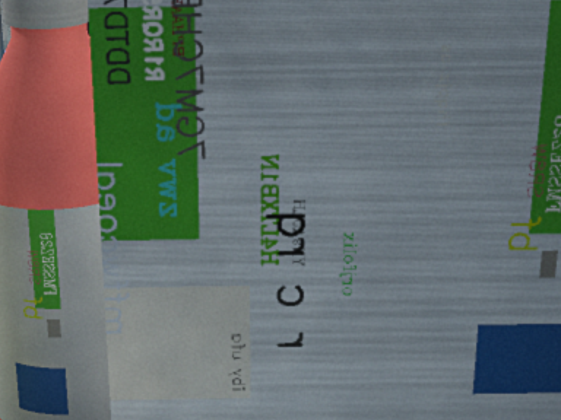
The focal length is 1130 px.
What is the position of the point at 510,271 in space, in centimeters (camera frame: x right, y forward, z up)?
(6.3, 31.2, -1.7)

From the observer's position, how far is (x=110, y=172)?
295mm

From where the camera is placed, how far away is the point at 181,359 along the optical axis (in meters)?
0.316

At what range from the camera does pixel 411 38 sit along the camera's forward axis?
0.287 m

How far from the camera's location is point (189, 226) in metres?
0.302

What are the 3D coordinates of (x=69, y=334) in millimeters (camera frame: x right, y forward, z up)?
(-74, 390, -44)

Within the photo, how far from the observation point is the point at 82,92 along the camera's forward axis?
0.373 m

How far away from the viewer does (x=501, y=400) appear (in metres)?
0.327

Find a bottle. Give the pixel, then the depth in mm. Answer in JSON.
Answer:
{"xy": [43, 234], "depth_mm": 376}

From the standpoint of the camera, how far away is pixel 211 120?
0.291 metres

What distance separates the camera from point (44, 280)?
0.382 meters
